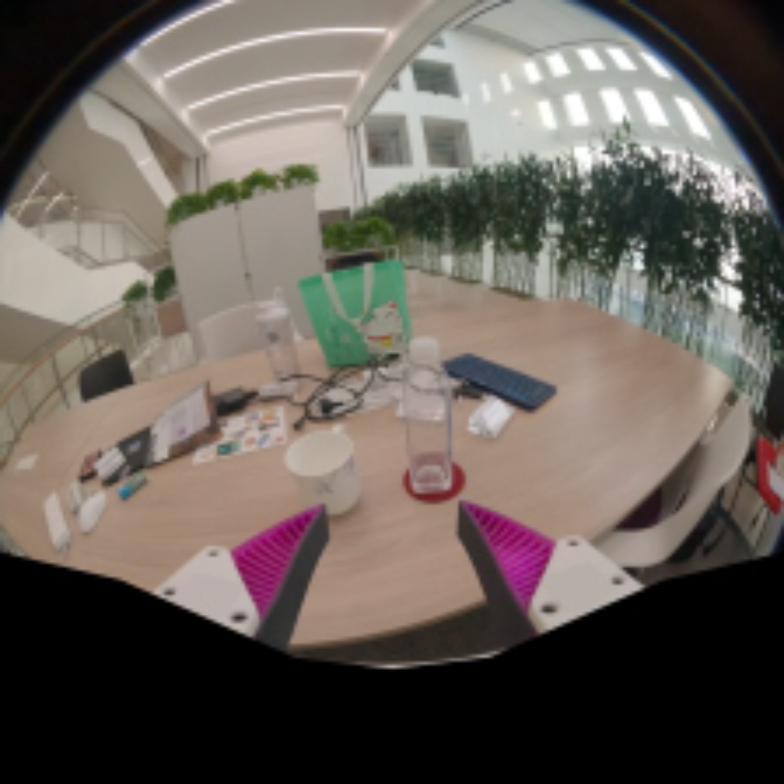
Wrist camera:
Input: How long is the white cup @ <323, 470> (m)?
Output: Approx. 0.105 meters.
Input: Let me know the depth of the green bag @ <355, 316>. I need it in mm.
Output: Approx. 759 millimeters.
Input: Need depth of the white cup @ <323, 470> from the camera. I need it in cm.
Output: Approx. 36.8 centimeters.
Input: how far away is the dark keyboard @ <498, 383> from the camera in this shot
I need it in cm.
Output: Approx. 64.6 centimeters.
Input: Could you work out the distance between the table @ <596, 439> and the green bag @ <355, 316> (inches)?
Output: Approx. 24.3 inches.
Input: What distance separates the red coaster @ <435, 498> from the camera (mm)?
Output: Approx. 401 millimeters.
